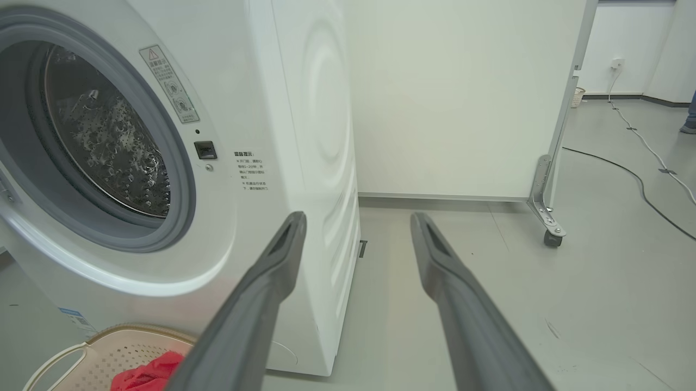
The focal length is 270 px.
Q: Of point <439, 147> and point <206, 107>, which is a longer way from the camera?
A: point <439, 147>
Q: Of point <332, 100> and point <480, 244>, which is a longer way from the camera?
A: point <480, 244>
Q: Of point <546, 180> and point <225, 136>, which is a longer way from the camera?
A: point <546, 180>
